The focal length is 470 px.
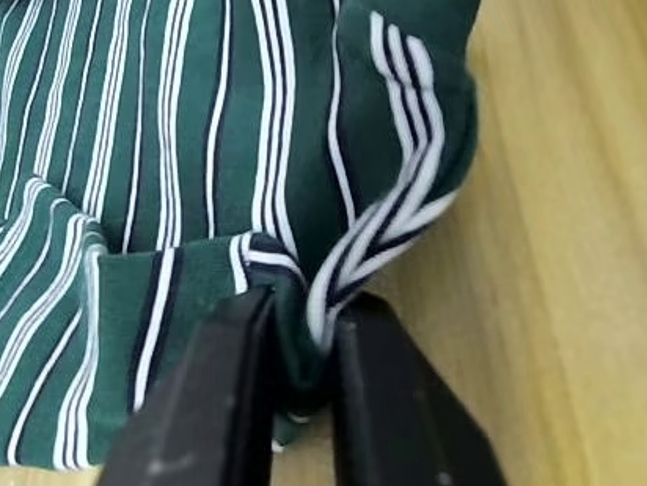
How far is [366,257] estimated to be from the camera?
0.287 feet

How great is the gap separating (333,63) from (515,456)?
0.10 m

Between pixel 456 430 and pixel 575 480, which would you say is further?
pixel 575 480

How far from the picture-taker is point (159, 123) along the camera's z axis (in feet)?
0.51

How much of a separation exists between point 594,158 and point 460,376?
0.06 metres

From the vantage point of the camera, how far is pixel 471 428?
63mm

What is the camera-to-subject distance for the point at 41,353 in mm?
149

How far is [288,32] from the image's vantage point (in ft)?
0.46

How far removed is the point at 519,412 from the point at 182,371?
0.233ft

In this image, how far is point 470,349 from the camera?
0.11 m

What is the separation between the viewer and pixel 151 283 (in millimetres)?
112

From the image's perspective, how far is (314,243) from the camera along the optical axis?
99 millimetres

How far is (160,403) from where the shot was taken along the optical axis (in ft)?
0.20

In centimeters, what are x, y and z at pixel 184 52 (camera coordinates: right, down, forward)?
(-5.0, -6.8, 16.6)

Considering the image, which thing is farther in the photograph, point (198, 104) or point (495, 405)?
point (198, 104)

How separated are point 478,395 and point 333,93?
77 mm

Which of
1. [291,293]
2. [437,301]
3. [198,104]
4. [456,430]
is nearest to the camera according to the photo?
[456,430]

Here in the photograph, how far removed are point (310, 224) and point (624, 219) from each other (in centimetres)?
6.5

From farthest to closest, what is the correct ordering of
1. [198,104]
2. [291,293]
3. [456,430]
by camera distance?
[198,104] > [291,293] > [456,430]

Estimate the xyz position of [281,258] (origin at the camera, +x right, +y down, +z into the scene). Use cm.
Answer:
(-0.9, 0.3, 9.7)

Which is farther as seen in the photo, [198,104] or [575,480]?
[198,104]

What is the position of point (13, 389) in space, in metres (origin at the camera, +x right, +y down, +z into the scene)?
(-0.098, 0.046, 0.146)

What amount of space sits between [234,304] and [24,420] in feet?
0.34
